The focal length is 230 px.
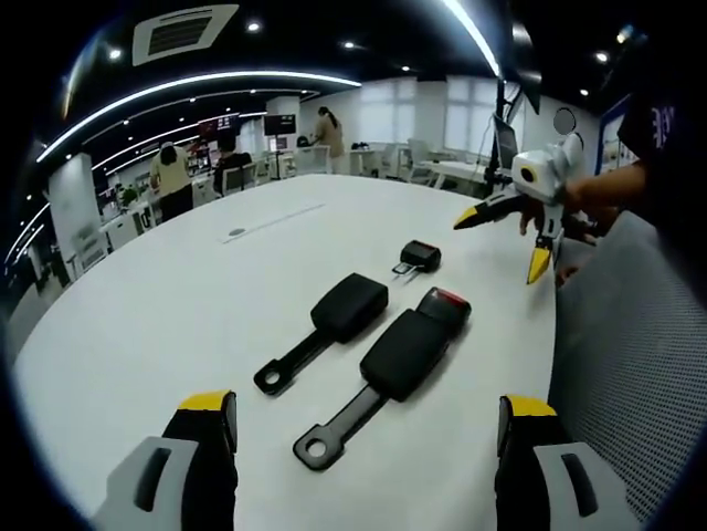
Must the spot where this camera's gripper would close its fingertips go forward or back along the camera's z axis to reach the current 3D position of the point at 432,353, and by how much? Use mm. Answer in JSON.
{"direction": "forward", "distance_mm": 57}

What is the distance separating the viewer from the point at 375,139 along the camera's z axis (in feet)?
14.758

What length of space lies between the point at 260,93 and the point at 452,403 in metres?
6.795

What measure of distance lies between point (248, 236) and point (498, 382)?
48.6 centimetres

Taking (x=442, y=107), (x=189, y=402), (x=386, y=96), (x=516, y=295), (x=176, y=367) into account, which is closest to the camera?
(x=189, y=402)

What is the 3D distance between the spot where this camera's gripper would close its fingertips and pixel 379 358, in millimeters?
59

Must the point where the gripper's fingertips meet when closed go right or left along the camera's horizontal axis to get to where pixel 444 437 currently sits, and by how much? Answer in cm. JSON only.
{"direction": "right", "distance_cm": 5.7}

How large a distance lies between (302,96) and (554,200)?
702.6 centimetres

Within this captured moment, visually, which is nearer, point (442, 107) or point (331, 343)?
point (331, 343)

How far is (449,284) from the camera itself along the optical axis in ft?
0.970

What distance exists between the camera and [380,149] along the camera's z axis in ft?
13.706

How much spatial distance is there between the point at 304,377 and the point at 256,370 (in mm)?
47

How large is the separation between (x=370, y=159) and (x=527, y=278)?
4245mm

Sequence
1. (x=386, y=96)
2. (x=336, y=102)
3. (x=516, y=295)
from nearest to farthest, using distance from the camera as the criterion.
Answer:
(x=516, y=295), (x=386, y=96), (x=336, y=102)

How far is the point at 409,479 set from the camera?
0.115 metres

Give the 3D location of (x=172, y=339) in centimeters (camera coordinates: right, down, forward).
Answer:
(-23.3, 7.0, 20.8)

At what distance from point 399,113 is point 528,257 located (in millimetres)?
4949

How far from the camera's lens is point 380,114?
4131mm

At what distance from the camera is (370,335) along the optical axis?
227 millimetres

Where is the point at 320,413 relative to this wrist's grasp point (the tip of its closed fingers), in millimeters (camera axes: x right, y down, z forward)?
(-37, 44, 44)

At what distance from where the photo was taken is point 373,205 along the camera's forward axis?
1.885 ft

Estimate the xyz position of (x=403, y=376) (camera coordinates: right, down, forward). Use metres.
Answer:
(0.029, 0.070, 0.162)

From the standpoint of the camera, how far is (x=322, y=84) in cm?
401.2

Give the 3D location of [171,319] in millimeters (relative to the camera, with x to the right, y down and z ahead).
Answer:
(-261, 51, 235)

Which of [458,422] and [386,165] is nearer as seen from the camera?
[458,422]

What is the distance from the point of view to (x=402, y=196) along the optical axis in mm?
654

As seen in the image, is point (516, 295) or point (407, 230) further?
point (407, 230)
